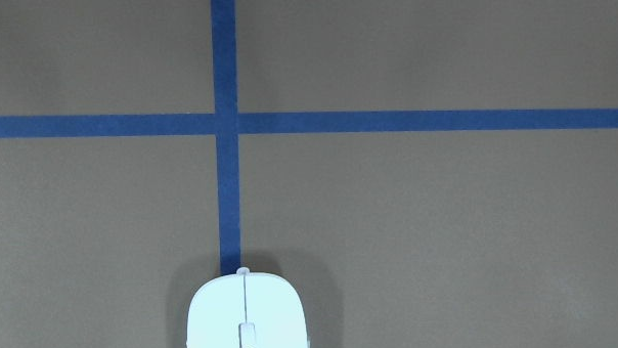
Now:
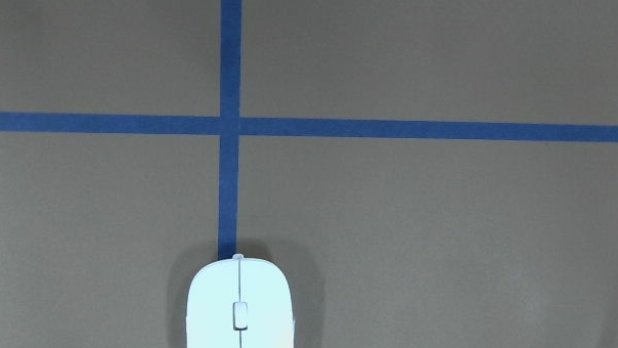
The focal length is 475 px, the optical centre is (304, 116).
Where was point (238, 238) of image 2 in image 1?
[243, 250]
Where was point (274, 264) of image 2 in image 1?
[284, 278]
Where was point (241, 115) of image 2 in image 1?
[240, 110]
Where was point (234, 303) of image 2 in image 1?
[240, 324]
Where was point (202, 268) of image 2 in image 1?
[202, 286]
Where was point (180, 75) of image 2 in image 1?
[167, 66]
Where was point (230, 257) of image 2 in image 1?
[234, 272]
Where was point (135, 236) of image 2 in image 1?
[126, 251]
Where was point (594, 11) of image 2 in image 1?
out of view
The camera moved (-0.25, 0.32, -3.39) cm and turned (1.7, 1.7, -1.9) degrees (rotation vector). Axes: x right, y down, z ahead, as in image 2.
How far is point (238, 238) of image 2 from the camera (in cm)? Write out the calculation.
Same point in image 1: (243, 250)
Lens distortion: small
Without the rotation = (243, 250) rotated by (-1.7, -1.7, 1.9) degrees = (223, 264)
Parallax in y = 264 - 238 = 26 px
Pixels from centre = 264 - 116 = 148 px
Depth = (focal length * move down - pixels from centre * move ahead) / parallax = (475 * 0.32 - 148 * (-3.39)) / 26 = (152 - (-501.72)) / 26 = 653.72 / 26 = 25.1 cm
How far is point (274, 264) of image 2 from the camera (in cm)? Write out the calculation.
Same point in image 1: (284, 278)
Lens distortion: small
Without the rotation = (284, 278) rotated by (-1.7, -1.7, 1.9) degrees = (264, 293)
Parallax in y = 293 - 264 = 29 px
Pixels from centre = 293 - 116 = 177 px
Depth = (focal length * move down - pixels from centre * move ahead) / parallax = (475 * 0.32 - 177 * (-3.39)) / 29 = (152 - (-600.03)) / 29 = 752.03 / 29 = 25.9 cm
